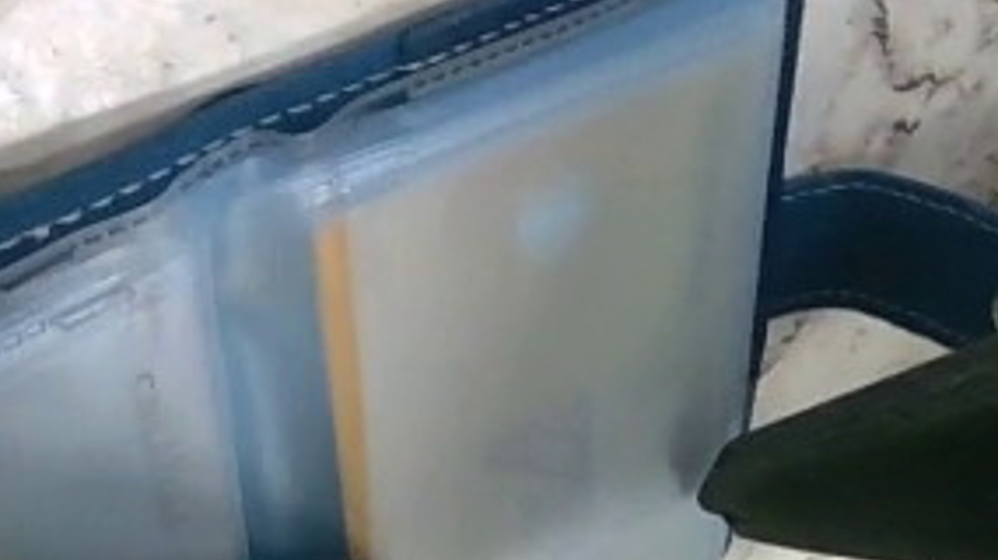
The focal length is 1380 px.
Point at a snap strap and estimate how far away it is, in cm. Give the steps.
Position in the image: (912, 239)
Opposite edges: (924, 336), (932, 186)
Span in pixels = √((932 - 924)² + (336 - 186)²) = 150 px
Actual span ≈ 2.0 cm
Distance = focal length × actual span / span in pixels = 1380 × 2.0 / 150 = 18.4 cm
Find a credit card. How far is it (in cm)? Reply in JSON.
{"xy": [530, 334], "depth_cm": 14.4}
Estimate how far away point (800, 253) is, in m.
0.188
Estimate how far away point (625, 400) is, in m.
0.161
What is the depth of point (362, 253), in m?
0.124
